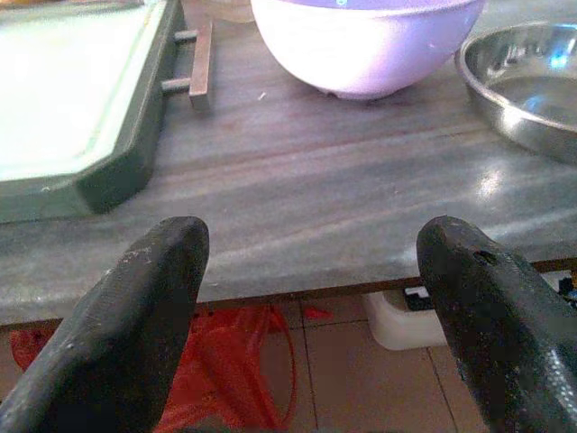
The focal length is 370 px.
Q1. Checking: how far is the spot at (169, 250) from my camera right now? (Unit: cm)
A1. Around 7.7 cm.

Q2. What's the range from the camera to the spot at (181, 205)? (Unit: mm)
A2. Somewhere near 174 mm.

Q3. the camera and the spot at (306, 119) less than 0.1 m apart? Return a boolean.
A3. false

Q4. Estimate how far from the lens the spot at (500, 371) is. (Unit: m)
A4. 0.064 m.

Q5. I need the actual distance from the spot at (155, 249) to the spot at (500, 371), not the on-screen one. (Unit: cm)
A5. Best guess: 7.0 cm.

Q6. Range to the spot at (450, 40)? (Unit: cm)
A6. About 18.7 cm.

